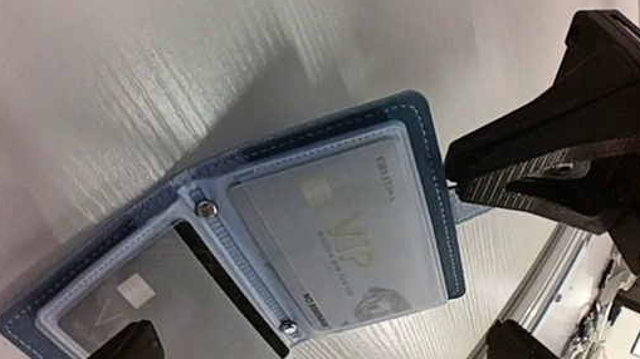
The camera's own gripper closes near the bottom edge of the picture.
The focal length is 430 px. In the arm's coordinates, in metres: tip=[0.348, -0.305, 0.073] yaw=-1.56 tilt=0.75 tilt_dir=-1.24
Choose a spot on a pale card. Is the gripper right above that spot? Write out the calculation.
Pale card: at (341, 239)
Going straight down, the gripper lands at: (207, 258)
Gap right in the image ~ 0.037 m
Gap up in the image ~ 0.006 m
Image right, in the arm's axes = (cos(yaw), sin(yaw)) = (cos(-1.56), sin(-1.56)) = (0.011, -1.000)
Image up, in the arm's axes = (-sin(yaw), cos(yaw)) = (1.000, 0.011)
Move = gap right * image right + gap up * image up = 0.037 * (0.011, -1.000) + 0.006 * (1.000, 0.011) = (0.006, -0.037) m
Target = tip + move = (0.348, -0.305) + (0.006, -0.037) = (0.354, -0.342) m
Distance to move = sqrt(0.006**2 + (-0.037)**2) = 0.037 m
Lined up (within 0.02 m)? 0.037 >= 0.02, so no
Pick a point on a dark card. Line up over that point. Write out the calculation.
Dark card: at (203, 308)
Going straight down, the gripper lands at: (207, 258)
Gap right in the image ~ -0.003 m
Gap up in the image ~ -0.020 m
Image right, in the arm's axes = (cos(yaw), sin(yaw)) = (cos(-1.56), sin(-1.56)) = (0.011, -1.000)
Image up, in the arm's axes = (-sin(yaw), cos(yaw)) = (1.000, 0.011)
Move = gap right * image right + gap up * image up = -0.003 * (0.011, -1.000) + (-0.020) * (1.000, 0.011) = (-0.020, 0.003) m
Target = tip + move = (0.348, -0.305) + (-0.020, 0.003) = (0.328, -0.302) m
Distance to move = sqrt((-0.020)**2 + 0.003**2) = 0.02022 m
Already lined up (within 0.02 m)? 0.02022 >= 0.02, so no
